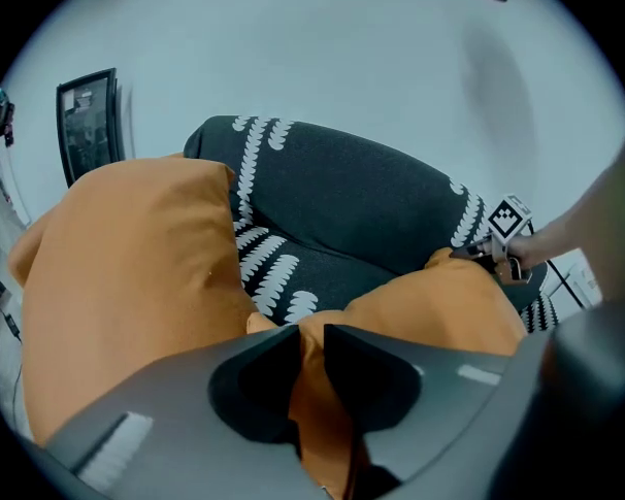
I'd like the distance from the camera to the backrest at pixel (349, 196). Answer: around 35.6 centimeters
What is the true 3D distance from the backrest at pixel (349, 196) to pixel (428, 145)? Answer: around 25.7 centimeters
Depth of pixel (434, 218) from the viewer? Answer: around 32.6 centimeters
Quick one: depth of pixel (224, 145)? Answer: around 36.3 centimeters
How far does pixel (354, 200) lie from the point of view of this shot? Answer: around 35.7 centimeters
